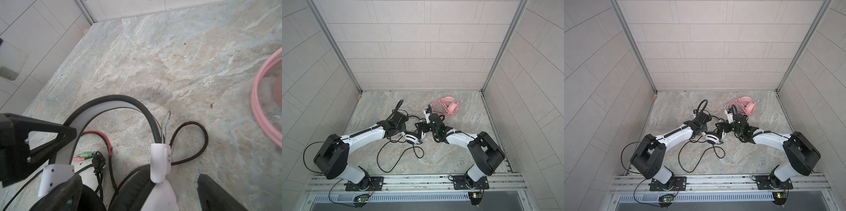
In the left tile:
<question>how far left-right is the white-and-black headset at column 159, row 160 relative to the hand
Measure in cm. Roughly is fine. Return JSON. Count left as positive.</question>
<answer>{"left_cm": -2}</answer>
